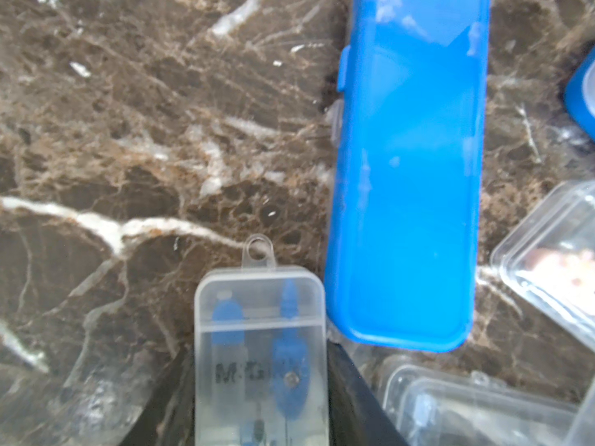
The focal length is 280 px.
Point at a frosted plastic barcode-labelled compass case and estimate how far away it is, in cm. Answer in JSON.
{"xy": [261, 406], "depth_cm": 8.4}
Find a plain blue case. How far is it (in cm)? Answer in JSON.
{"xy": [401, 262], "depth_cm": 9.3}
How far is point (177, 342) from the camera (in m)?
0.098
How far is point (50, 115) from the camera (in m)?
0.098
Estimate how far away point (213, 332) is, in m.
0.083
